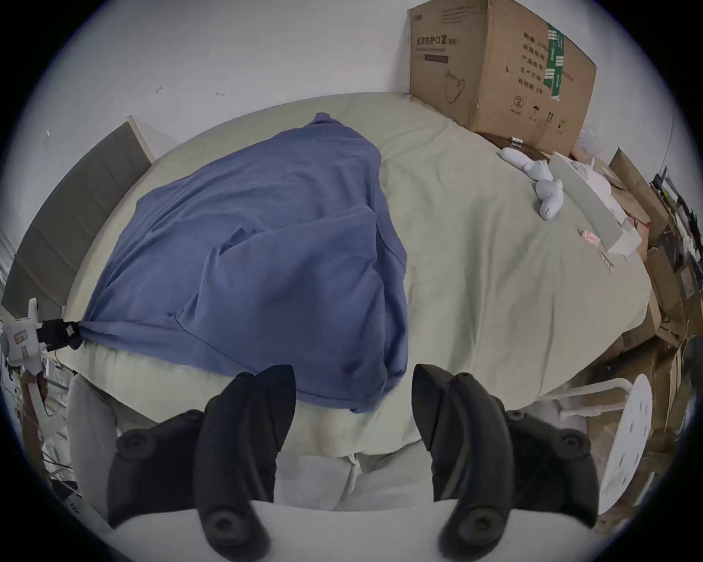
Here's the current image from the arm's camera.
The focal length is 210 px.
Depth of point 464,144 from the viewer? 35.4 centimeters.
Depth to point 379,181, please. 26.9 centimeters.
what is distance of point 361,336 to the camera 18.8 centimeters.
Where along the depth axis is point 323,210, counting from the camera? 23.9 centimeters.
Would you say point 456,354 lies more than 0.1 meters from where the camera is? Yep.
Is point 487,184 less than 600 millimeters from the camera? Yep.
